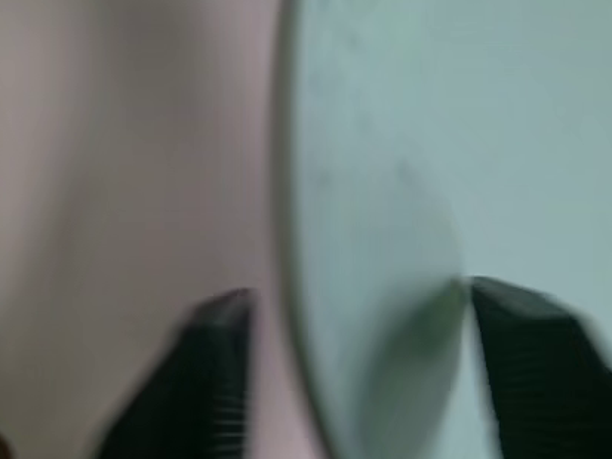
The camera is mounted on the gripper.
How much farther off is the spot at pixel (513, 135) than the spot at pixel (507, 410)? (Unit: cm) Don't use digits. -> Four centimetres.
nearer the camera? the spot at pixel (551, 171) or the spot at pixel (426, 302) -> The spot at pixel (426, 302).
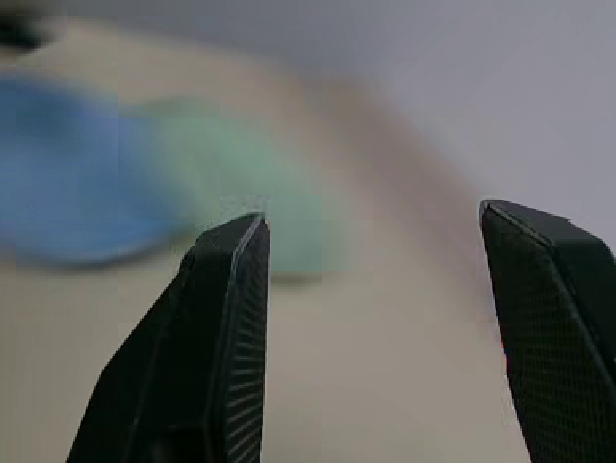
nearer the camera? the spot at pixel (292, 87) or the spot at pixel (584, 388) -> The spot at pixel (584, 388).
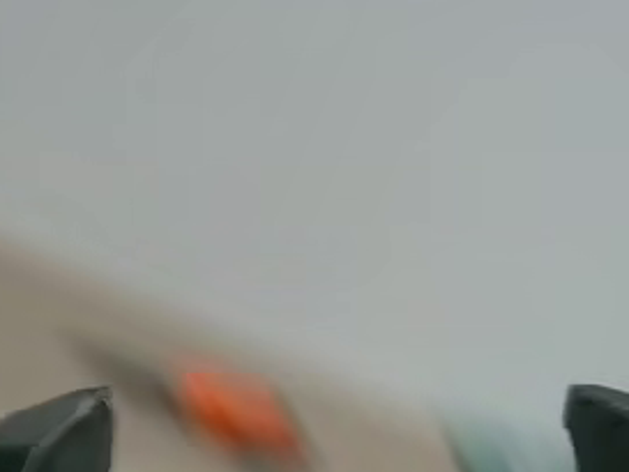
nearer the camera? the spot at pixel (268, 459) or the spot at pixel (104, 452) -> The spot at pixel (104, 452).
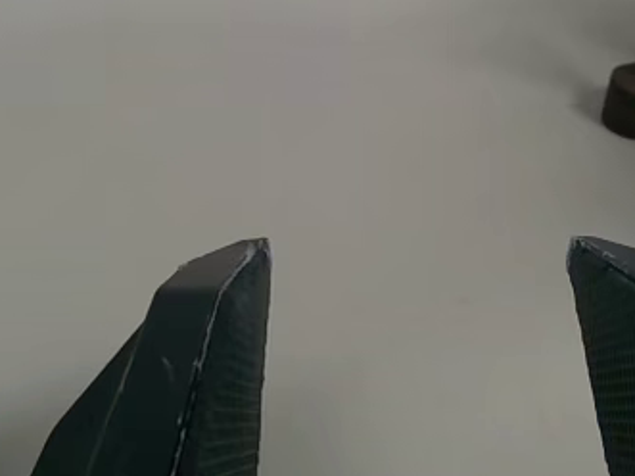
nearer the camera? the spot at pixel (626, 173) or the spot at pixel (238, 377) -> The spot at pixel (238, 377).
